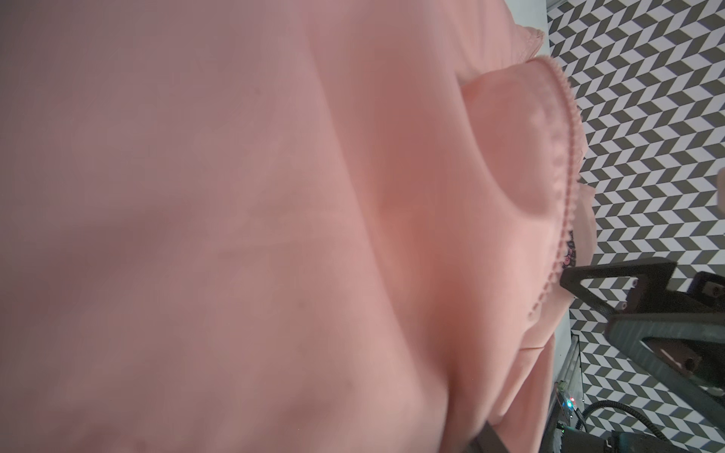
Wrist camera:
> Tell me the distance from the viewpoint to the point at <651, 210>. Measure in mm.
495 millimeters
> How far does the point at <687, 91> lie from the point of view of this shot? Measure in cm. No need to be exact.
45 centimeters
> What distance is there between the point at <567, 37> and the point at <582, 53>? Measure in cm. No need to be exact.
5 centimeters
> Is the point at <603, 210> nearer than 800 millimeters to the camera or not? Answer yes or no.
yes
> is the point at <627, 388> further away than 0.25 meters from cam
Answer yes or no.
yes
